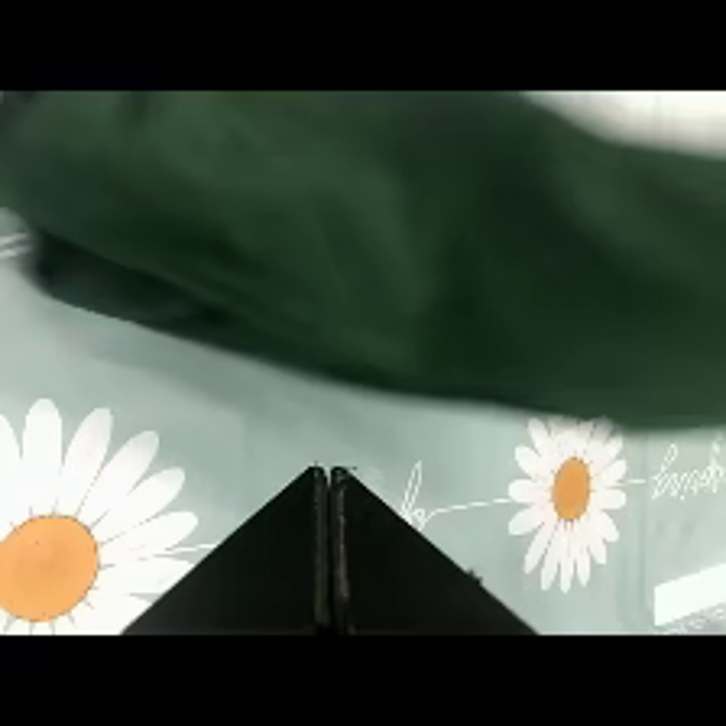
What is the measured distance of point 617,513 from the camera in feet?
1.658

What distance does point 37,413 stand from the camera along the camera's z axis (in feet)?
0.909

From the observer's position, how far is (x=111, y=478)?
0.967 ft

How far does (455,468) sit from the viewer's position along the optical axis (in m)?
0.412

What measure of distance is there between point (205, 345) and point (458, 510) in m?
0.174

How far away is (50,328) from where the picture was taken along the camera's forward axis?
27.9 centimetres

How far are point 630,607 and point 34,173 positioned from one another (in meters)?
0.447

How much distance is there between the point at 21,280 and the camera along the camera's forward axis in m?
0.272

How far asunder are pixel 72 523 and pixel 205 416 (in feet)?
0.217

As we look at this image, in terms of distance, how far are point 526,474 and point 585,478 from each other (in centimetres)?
5.7

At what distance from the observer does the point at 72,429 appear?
0.936 feet

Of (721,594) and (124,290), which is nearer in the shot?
(124,290)

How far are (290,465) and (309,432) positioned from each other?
1.8 centimetres

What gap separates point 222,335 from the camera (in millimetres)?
323

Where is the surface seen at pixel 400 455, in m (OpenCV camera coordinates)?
(0.031, 0.040, 0.387)

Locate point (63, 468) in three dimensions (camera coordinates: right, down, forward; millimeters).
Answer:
(-100, 34, 283)

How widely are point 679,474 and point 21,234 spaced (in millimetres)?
466

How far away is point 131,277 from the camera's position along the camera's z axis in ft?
0.978

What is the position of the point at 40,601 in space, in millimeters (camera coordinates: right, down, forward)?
(-106, 81, 278)

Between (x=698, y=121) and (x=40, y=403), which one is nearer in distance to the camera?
(x=40, y=403)
